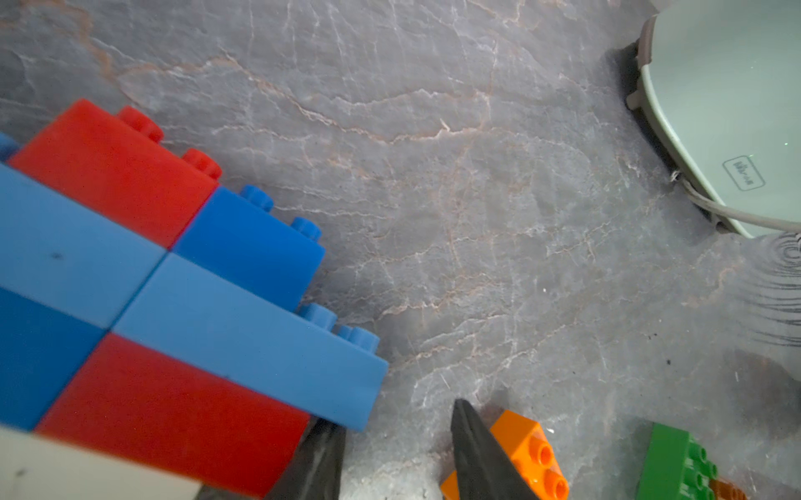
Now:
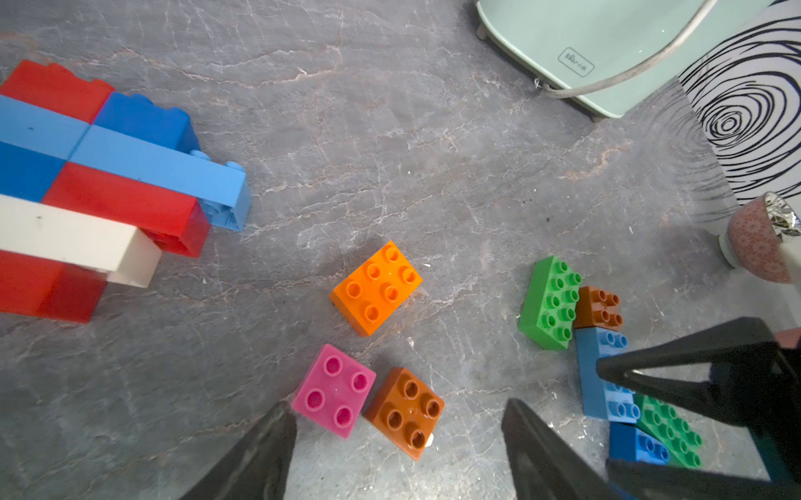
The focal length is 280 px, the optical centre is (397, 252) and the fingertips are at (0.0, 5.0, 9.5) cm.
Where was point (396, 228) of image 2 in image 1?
[524, 375]
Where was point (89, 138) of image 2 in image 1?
[159, 282]
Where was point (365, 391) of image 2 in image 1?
out of view
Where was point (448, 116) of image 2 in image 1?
[590, 211]
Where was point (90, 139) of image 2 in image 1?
[159, 284]
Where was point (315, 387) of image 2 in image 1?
out of view
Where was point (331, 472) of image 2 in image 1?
out of view
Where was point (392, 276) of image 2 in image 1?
[538, 484]
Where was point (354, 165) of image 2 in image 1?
[488, 276]
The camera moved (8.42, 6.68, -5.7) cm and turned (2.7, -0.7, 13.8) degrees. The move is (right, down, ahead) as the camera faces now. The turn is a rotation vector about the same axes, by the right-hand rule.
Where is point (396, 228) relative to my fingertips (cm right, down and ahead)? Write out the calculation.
Match in image 1: (524, 375)
Lens distortion: small
With the camera's turn undone = (524, 375) rotated by (-2.7, 0.7, -13.8) degrees = (559, 356)
Shift in x = 559 - 396 = 163 px
Pixels from centre = 559 - 397 = 162 px
Depth = (focal length * move right - pixels from centre * move ahead) / shift = (280 * 8.42 - 162 * (-5.7)) / 163 = (2357.6 - (-923.4)) / 163 = 3281 / 163 = 20.1 cm
Right of the camera = (x - centre x) * depth / focal length = (396 - 397) * 20.1 / 280 = -0.1 cm
Down from the camera = (y - centre y) * depth / focal length = (228 - 252) * 20.1 / 280 = -1.7 cm
From the fingertips = (right, down, depth) - fingertips = (-0.1, -1.7, 20.1) - (0.0, 5.0, 9.5) = (-0.1, -6.7, 10.6) cm
Is that point where the fingertips would close? no
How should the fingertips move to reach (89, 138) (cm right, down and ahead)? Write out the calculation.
Match in image 1: (159, 282)
Lens distortion: small
With the camera's turn undone = (159, 282) rotated by (-2.7, 0.7, -13.8) degrees = (178, 351)
Shift in y = 351 - 138 = 213 px
Pixels from centre = 351 - 252 = 99 px
Depth = (focal length * move down - pixels from centre * move ahead) / shift = (280 * 6.68 - 99 * (-5.7)) / 213 = (1870.4 - (-564.3)) / 213 = 2434.7 / 213 = 11.4 cm
Right of the camera ≈ -12.5 cm
Down from the camera ≈ -4.4 cm
From the fingertips = (right, down, depth) - fingertips = (-12.5, -4.4, 11.4) - (0.0, 5.0, 9.5) = (-12.5, -9.4, 1.9) cm
Is that point where the fingertips would close? no
